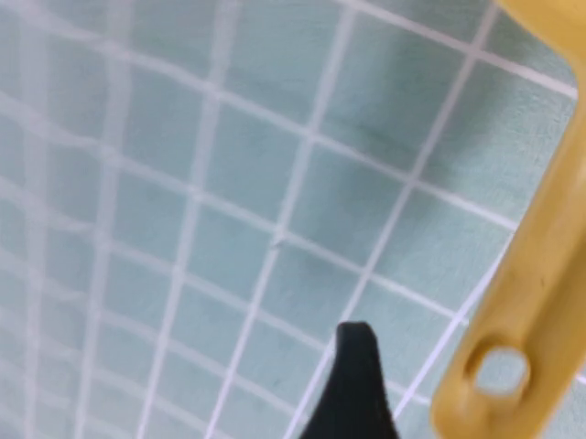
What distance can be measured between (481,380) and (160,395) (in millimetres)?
218

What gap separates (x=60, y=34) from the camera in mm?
292

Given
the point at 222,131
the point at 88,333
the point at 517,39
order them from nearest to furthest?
the point at 517,39 → the point at 222,131 → the point at 88,333

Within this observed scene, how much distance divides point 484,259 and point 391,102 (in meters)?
0.081

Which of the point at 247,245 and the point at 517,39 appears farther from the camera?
the point at 247,245

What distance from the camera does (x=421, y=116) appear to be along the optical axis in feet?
0.759

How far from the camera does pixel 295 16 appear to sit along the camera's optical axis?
23.6cm

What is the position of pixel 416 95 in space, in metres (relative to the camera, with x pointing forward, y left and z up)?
(0.229, -0.052, 0.055)

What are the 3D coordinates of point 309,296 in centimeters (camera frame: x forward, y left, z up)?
(29.7, -1.1, -3.7)

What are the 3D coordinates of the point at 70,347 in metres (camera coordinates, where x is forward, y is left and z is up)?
(0.404, 0.159, -0.087)

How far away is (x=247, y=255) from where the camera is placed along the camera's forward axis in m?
0.304

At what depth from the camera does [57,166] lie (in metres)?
0.336

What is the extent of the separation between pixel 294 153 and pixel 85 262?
0.175m

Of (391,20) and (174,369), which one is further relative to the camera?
(174,369)

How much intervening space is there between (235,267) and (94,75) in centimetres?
12.7

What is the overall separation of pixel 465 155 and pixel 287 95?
0.084 m

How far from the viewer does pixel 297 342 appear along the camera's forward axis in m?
0.314

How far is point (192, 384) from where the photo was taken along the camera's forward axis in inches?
14.38

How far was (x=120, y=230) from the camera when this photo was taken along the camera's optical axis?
1.105ft

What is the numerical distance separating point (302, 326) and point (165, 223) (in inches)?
3.87

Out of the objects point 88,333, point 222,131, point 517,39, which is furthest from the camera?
point 88,333

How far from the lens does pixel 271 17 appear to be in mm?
241

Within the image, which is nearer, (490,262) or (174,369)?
(490,262)
